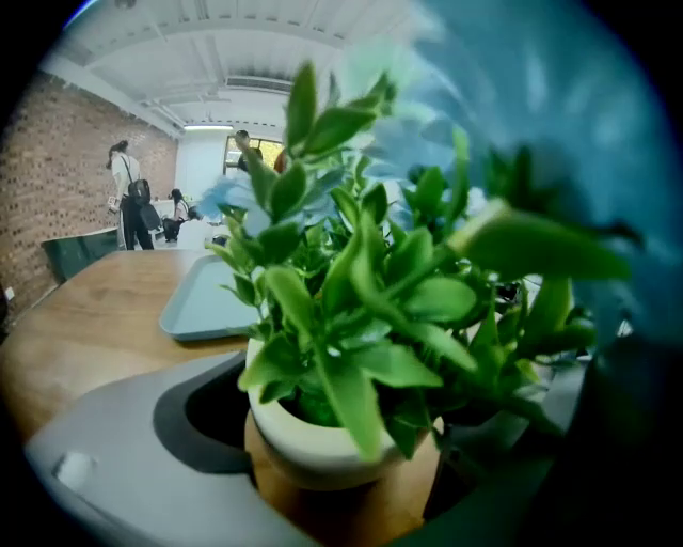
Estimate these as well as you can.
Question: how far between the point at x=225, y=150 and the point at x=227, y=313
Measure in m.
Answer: Around 5.024 m.

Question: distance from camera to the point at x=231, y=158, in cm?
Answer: I'd estimate 355.0 cm.

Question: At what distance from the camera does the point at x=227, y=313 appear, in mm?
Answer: 1140 mm from the camera.

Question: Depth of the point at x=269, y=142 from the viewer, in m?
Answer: Depth: 3.808 m.

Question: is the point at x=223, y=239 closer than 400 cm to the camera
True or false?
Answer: true

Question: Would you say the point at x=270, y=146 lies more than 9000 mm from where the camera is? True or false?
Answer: false

